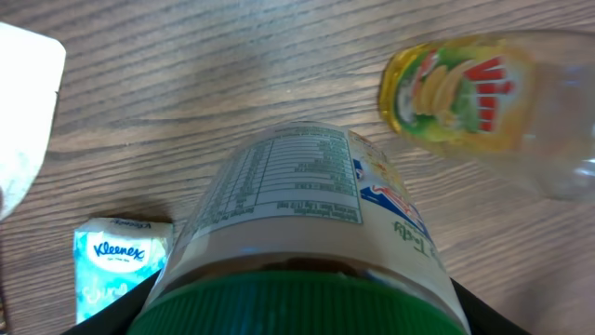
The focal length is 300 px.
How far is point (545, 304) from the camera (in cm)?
31.7
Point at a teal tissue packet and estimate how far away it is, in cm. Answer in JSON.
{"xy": [121, 247], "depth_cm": 18.3}
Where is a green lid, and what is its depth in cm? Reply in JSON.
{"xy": [265, 302], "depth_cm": 4.5}
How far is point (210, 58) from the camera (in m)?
0.185
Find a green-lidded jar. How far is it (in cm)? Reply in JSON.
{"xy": [304, 255], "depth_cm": 5.1}
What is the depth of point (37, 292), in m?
0.209
